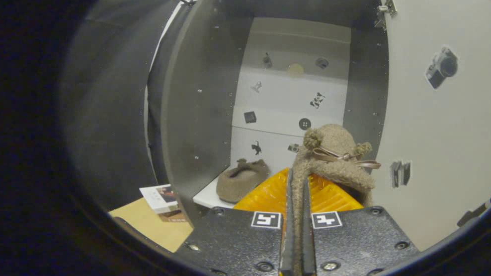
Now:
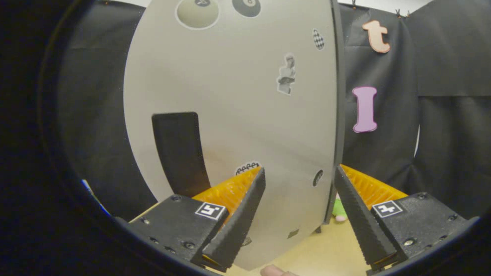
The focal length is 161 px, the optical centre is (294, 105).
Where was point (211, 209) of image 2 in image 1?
on the gripper
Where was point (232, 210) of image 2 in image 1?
on the gripper
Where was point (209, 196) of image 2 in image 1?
on the gripper
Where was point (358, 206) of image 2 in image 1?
on the gripper
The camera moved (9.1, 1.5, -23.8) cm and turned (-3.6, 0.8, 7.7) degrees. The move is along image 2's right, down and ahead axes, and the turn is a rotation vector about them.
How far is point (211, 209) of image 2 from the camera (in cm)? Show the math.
Match in image 1: it moves with the camera, so can't triangulate
Estimated depth ≈ 5.8 cm
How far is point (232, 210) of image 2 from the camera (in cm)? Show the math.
Match in image 1: it moves with the camera, so can't triangulate
Estimated depth ≈ 7.0 cm
